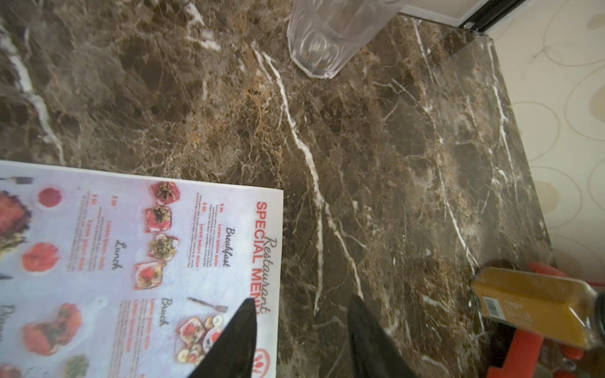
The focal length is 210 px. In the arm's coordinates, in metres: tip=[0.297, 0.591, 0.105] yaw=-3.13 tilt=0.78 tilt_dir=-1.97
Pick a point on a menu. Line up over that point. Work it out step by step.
Menu: pixel (135, 260)
Spot straight below the gripper: (264, 279)
Offset right in the image: about -0.088 m
Offset up in the image: about 0.015 m
Image right, in the arm's axes = (cos(yaw), sin(yaw)) = (cos(-3.13), sin(-3.13)) = (-1.000, -0.012)
Image up, in the arm's axes = (-sin(yaw), cos(yaw)) = (0.012, -1.000)
Move = offset right * image right + offset up * image up = -0.088 * (-1.000, -0.012) + 0.015 * (0.012, -1.000) = (0.088, -0.014) m
Goal = tip + move = (0.297, 0.591) + (0.088, -0.014) = (0.385, 0.577) m
Length of the move = sqrt(0.088^2 + (-0.014)^2) = 0.089 m
Lined up before the move (within 0.02 m)? 0.089 >= 0.02, so no
